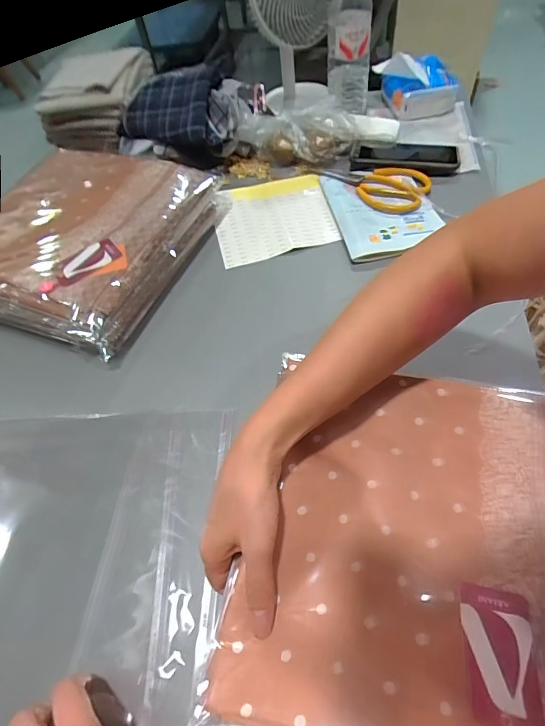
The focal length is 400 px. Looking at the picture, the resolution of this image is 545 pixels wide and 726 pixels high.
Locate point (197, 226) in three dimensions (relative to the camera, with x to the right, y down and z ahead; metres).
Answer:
(-0.112, -0.203, 0.601)

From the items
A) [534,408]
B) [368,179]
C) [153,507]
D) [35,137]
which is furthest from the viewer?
[35,137]

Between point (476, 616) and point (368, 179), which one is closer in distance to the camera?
point (476, 616)

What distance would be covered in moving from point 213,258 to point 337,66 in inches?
17.28

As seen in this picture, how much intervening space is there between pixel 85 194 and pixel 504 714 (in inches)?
27.65

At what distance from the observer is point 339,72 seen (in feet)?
2.399

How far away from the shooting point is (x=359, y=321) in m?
0.301

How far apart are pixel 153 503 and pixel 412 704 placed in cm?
26.1

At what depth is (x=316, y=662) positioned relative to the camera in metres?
0.270

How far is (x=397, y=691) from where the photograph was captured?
25.9 centimetres

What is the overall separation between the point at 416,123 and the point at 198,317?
1.744 feet

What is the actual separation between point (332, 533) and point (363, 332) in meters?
0.160

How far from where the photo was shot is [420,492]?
331 millimetres

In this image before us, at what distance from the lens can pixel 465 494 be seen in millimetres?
328

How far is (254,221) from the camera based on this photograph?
630 mm

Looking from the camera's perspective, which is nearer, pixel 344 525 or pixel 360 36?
pixel 344 525

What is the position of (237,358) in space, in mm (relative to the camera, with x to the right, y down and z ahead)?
(-56, -8, 636)

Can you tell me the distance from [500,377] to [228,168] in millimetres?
571

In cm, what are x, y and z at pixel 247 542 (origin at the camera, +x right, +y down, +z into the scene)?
(-1.8, 12.6, 28.2)

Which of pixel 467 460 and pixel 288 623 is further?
pixel 467 460

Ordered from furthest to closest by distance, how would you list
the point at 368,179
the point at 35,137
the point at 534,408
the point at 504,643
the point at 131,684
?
the point at 35,137, the point at 368,179, the point at 534,408, the point at 131,684, the point at 504,643

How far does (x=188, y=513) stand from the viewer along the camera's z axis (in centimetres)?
39.3

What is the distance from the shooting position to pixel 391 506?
0.329 m
